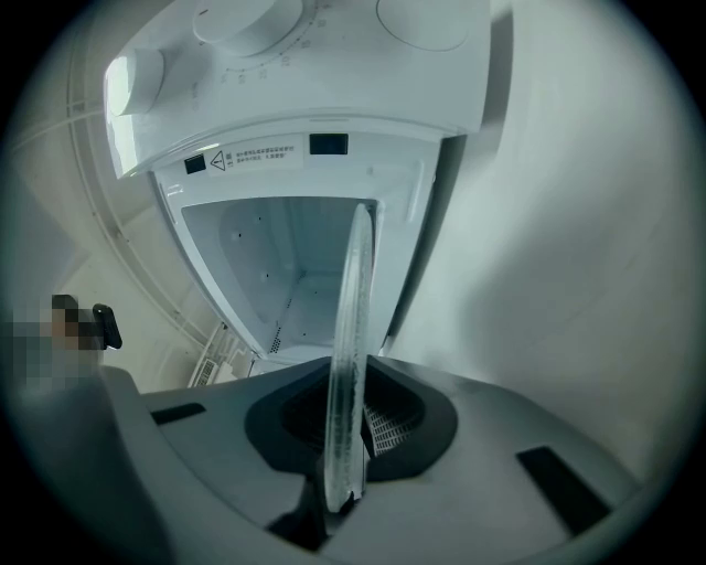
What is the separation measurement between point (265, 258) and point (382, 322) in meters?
0.254

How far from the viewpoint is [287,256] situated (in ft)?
1.281

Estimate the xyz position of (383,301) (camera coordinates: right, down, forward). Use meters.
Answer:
(0.029, 0.022, 0.166)

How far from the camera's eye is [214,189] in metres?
0.091

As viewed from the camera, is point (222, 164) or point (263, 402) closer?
point (263, 402)

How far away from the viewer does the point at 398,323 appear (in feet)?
0.748

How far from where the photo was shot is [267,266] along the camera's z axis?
31.4cm

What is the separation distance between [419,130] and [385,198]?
4.4 centimetres

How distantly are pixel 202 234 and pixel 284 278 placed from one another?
0.849ft

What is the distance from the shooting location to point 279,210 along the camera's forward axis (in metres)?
0.323

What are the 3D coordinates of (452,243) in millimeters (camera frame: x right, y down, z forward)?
(70, -26, 107)

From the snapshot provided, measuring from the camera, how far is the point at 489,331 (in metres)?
0.072

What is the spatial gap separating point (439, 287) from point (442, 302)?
0.042 feet

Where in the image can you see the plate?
(351, 330)

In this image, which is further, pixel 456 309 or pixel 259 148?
pixel 456 309

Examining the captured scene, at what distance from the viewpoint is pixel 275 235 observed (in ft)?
1.098

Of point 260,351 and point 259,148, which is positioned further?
point 260,351

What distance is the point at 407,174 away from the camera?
88mm
